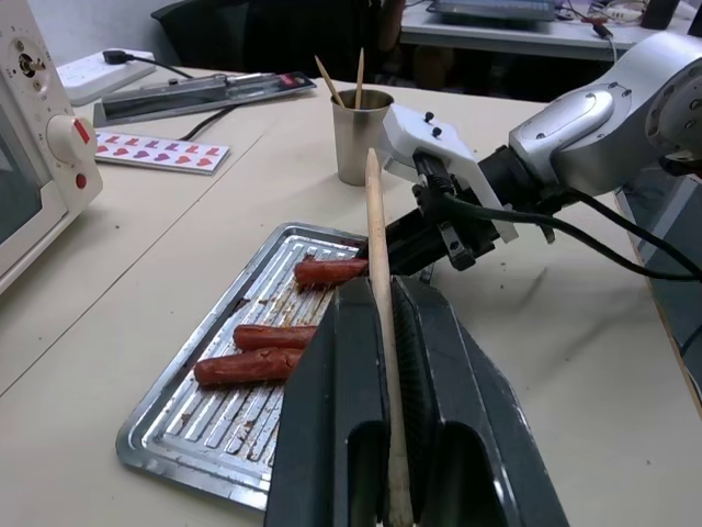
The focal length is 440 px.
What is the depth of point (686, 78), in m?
0.231
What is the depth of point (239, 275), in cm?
33.1
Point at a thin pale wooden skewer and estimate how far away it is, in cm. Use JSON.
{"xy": [359, 85], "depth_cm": 45.1}
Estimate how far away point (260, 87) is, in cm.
65.4
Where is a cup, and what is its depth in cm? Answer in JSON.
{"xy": [357, 126], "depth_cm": 42.8}
